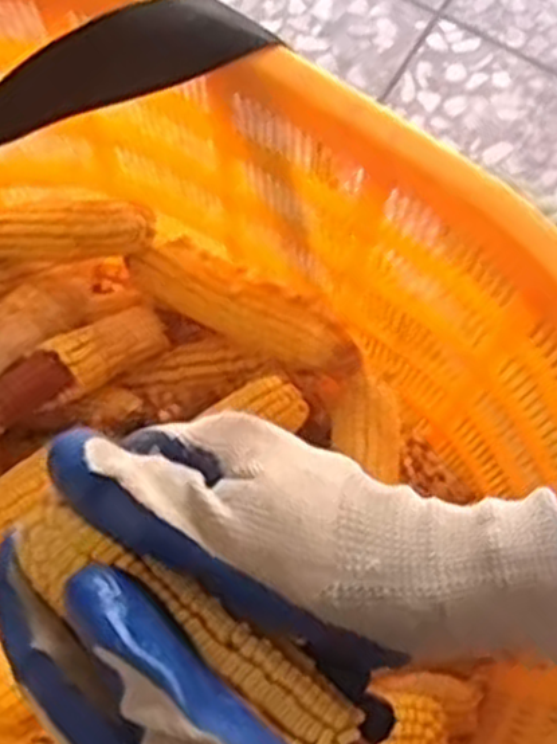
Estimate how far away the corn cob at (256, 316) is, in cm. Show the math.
Edge pixels: (135, 252), (359, 364)
Actual span ≈ 17.7 cm
Span in pixels = √((359 - 135)² + (364 - 252)²) = 250 px
Focal length ≈ 1030 px
Distance from the camera = focal length × actual span / span in pixels = 1030 × 17.7 / 250 = 72.9 cm
